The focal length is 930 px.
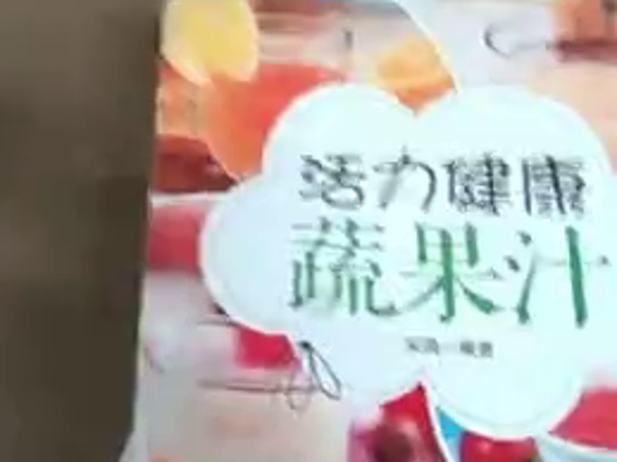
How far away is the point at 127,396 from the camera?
308mm

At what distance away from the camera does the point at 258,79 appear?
1.049 feet

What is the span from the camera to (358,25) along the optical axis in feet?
1.095

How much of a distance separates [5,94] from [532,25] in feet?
0.647

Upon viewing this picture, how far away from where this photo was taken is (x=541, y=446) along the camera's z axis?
0.270 metres

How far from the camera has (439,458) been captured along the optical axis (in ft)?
0.870

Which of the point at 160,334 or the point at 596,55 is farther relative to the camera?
the point at 596,55

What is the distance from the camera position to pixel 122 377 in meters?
0.311

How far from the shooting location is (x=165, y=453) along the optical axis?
25.8 cm

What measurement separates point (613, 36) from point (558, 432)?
0.144m

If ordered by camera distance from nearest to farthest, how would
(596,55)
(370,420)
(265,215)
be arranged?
(370,420) → (265,215) → (596,55)

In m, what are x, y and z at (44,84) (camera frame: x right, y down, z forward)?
(-0.105, -0.059, 0.359)

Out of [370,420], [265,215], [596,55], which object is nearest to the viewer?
[370,420]

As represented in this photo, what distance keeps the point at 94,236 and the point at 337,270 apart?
0.098m

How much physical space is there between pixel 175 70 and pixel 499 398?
152mm

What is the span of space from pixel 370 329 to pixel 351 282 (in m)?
0.016

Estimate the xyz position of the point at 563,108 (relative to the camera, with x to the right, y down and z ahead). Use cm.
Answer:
(8.2, -4.0, 32.1)

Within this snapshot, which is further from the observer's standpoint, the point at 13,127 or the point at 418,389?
the point at 13,127

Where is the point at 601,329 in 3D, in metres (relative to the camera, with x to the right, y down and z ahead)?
(0.084, 0.029, 0.287)

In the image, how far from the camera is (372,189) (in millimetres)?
301

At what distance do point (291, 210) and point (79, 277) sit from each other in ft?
0.278

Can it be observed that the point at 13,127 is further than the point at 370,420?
Yes

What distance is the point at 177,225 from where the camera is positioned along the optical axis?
0.292 meters
